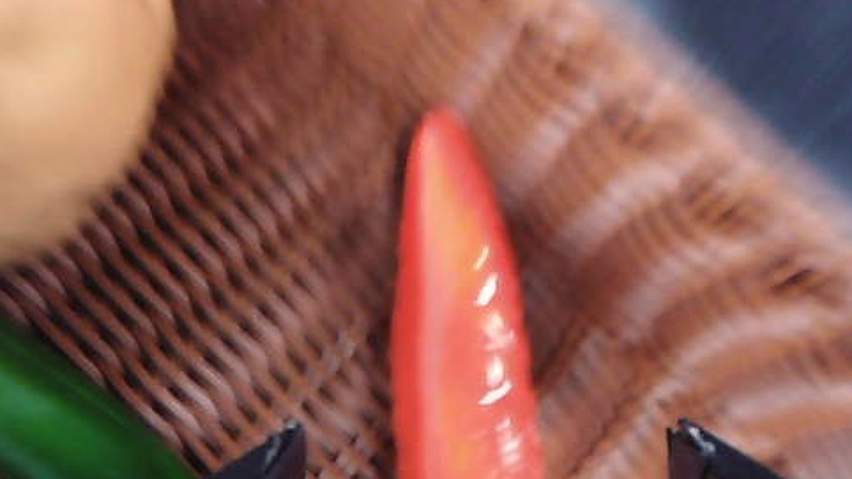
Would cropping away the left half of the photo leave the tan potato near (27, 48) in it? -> no
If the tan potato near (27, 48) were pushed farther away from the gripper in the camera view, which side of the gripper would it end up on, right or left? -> left
